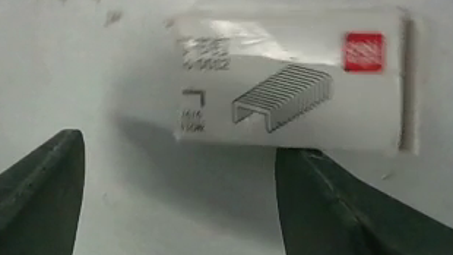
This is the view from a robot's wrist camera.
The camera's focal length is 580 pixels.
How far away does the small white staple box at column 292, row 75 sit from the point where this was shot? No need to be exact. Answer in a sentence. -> The small white staple box at column 292, row 75 has a depth from the camera of 13 cm.
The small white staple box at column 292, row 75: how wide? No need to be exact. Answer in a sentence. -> The span of the small white staple box at column 292, row 75 from edge to edge is 3 cm.
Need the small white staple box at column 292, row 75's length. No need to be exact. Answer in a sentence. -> The longest measurement of the small white staple box at column 292, row 75 is around 5 cm.
